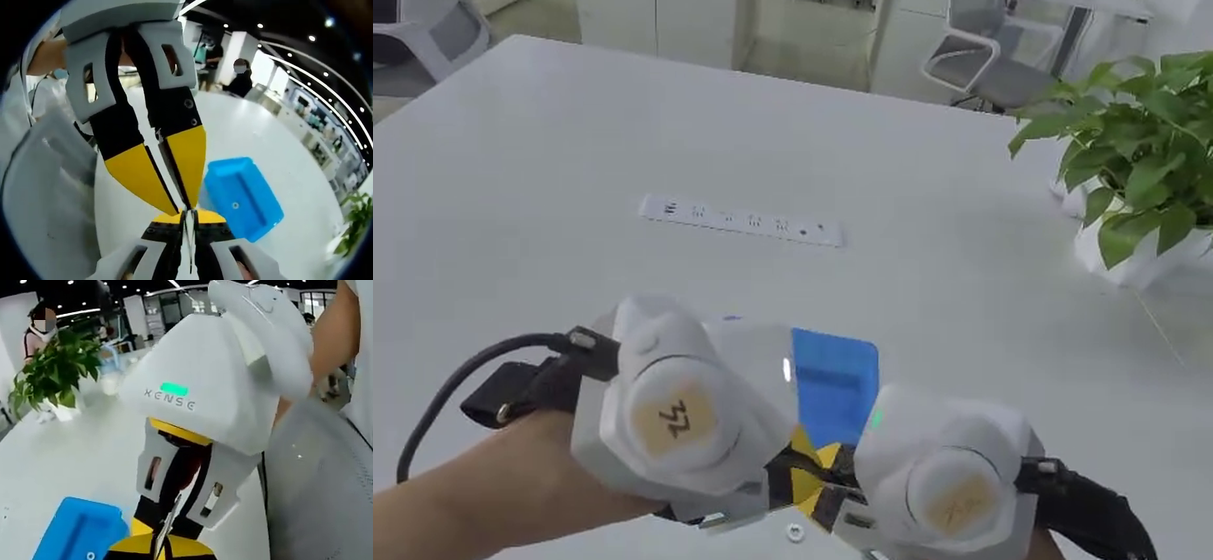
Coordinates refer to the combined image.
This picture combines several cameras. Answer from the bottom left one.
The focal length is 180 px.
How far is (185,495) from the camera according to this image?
304 millimetres

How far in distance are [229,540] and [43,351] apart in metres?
0.760

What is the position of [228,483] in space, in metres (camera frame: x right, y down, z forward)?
(0.030, 0.043, 0.120)

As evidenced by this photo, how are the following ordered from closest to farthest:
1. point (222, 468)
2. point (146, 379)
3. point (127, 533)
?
point (146, 379) → point (222, 468) → point (127, 533)

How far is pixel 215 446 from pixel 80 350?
0.613 meters

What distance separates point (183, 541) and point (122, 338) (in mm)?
1880

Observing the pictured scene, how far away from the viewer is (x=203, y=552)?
76mm

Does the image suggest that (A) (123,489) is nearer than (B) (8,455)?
Yes

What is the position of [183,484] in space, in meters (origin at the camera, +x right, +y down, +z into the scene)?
(-0.002, 0.054, 0.147)

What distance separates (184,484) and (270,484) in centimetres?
22.7

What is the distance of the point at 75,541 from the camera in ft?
0.731

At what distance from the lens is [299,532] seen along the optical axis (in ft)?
0.663

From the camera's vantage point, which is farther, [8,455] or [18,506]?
[8,455]

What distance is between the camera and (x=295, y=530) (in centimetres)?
20.8

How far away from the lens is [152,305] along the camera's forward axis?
457.0 centimetres

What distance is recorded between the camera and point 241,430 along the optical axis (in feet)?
0.199

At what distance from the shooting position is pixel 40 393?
0.454 meters

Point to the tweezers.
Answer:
[168, 524]
